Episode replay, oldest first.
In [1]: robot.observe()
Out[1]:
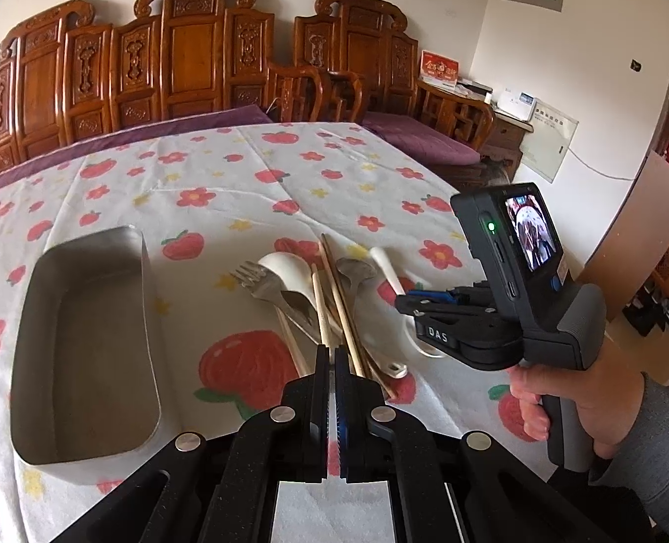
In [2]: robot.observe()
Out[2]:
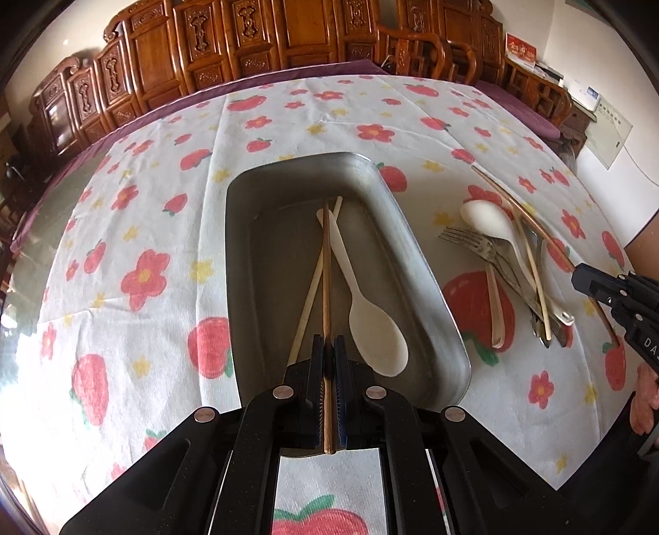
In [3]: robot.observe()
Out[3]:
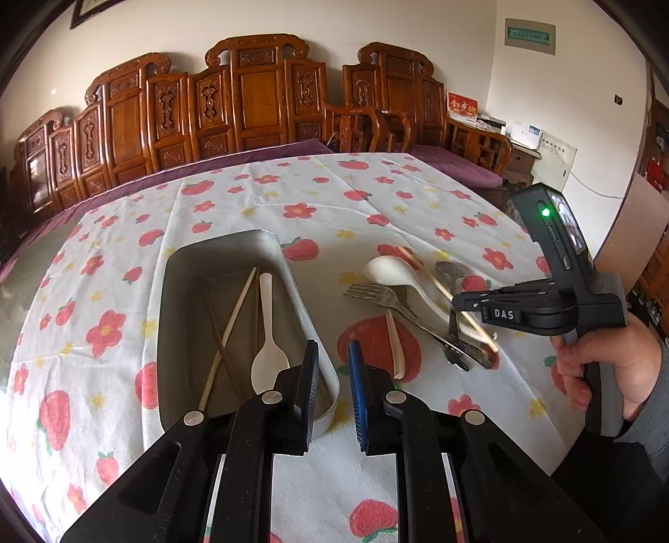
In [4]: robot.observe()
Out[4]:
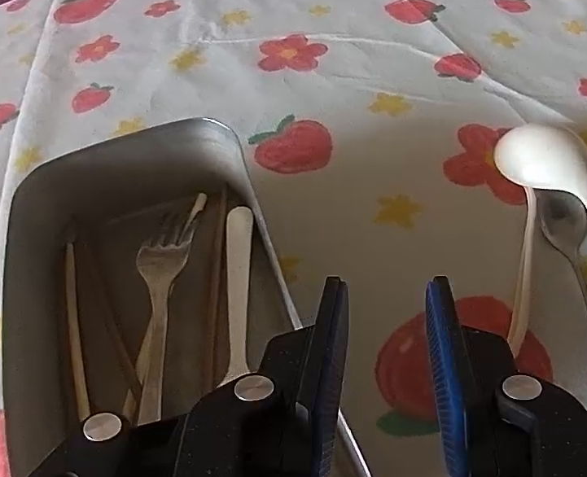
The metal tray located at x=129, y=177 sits 0.26 meters from the camera.
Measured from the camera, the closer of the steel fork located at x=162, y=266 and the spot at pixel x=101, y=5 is the steel fork located at x=162, y=266.
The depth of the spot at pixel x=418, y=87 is 0.33 meters.
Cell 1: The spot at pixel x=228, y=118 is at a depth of 1.00 meters.
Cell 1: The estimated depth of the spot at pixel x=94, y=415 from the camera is 0.16 meters.
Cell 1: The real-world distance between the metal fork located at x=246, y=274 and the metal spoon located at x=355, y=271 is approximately 0.11 meters.
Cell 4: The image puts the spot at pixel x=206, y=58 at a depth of 0.38 meters.
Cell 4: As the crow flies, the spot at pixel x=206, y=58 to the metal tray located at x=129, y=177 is 0.16 meters.
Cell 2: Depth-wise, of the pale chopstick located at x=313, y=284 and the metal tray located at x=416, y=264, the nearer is the metal tray.
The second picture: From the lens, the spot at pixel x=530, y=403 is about 0.14 meters away.
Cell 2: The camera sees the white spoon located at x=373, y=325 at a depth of 0.16 meters.
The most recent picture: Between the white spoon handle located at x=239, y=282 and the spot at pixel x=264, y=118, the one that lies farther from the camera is the spot at pixel x=264, y=118.
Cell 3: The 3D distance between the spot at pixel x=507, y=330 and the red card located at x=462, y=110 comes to 1.76 meters.
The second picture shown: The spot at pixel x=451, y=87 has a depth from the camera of 0.46 meters.
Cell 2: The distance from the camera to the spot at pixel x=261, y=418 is 0.07 meters.
